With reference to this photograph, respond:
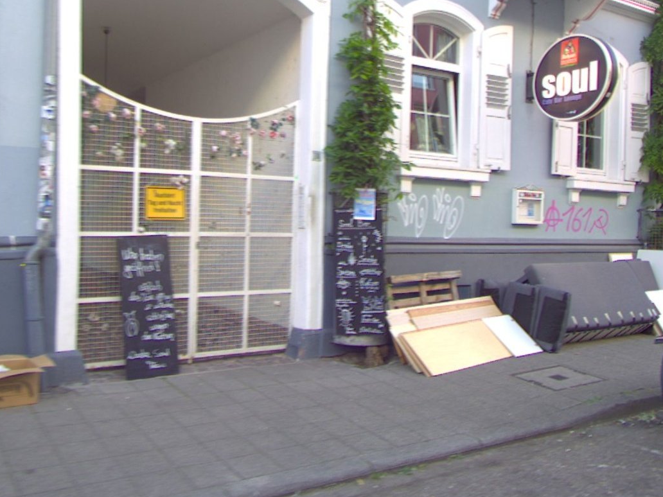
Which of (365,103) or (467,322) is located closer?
(365,103)

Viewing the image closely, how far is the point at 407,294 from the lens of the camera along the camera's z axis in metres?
7.16

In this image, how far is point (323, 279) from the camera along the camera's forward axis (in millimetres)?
6629

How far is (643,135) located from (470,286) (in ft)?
13.5

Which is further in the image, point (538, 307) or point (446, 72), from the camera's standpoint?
point (446, 72)

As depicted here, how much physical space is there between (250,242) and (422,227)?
2067 millimetres

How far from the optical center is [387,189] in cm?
692

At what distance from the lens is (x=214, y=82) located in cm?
849

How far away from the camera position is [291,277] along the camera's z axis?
6784 millimetres

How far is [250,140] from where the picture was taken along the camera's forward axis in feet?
25.1

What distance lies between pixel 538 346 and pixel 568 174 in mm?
2732

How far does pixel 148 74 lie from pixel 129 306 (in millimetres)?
6020

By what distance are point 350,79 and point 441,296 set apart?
2.55 meters

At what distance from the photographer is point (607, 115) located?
9844mm

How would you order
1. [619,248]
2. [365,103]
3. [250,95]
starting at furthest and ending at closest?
[619,248] → [250,95] → [365,103]

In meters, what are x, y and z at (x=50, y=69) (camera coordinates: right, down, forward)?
(-2.24, -1.37, 4.78)

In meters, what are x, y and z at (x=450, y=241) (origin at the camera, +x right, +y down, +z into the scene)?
(1.40, -0.08, 7.76)

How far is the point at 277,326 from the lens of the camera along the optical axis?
7.04 metres

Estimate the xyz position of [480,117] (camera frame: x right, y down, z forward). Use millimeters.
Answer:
(1805, -1545, 7978)

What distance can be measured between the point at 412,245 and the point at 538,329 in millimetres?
1645

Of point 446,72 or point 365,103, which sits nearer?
point 365,103

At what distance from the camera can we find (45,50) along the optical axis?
15.9ft

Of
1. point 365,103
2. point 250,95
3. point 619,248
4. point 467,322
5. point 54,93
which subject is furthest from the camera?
point 619,248
